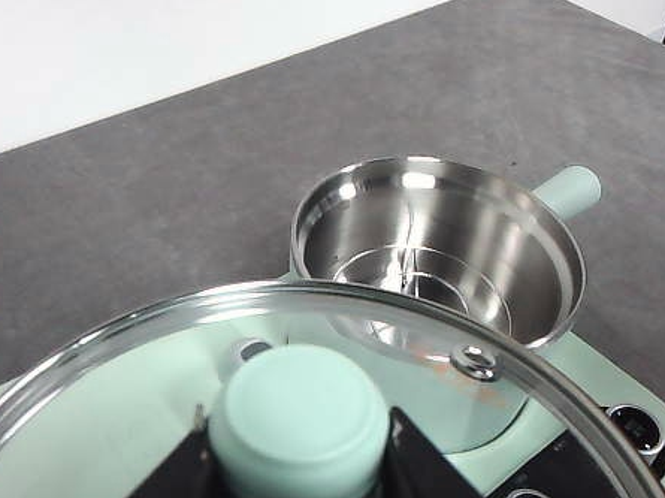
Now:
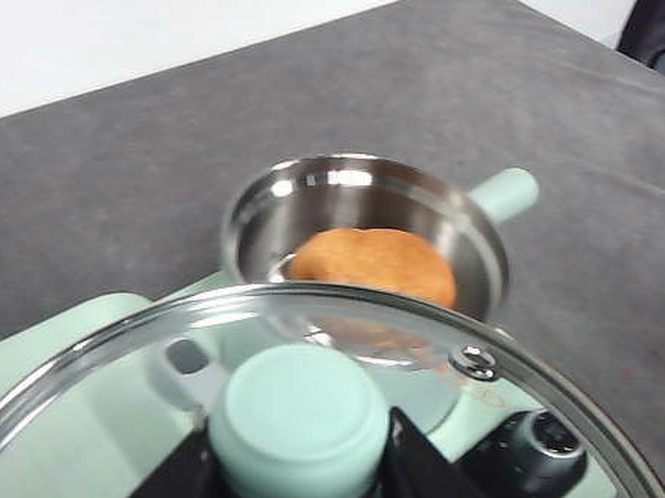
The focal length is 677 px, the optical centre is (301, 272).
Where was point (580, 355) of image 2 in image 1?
[647, 354]
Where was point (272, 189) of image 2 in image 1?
[338, 192]
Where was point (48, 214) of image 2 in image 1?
[111, 224]
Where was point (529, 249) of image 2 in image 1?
[589, 248]
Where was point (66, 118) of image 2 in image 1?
[124, 131]
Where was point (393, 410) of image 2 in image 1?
on the gripper
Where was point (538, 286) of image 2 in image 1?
[600, 285]
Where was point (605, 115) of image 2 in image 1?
[661, 111]
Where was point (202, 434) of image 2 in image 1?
on the gripper
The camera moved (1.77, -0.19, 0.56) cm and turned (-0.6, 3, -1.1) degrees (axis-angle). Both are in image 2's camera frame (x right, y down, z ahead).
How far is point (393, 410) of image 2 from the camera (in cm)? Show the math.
Match in image 1: it moves with the camera, so can't triangulate
Depth by eye ≈ 11.9 cm
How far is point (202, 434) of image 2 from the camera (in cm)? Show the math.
Match in image 1: it moves with the camera, so can't triangulate
Depth by eye ≈ 11.0 cm
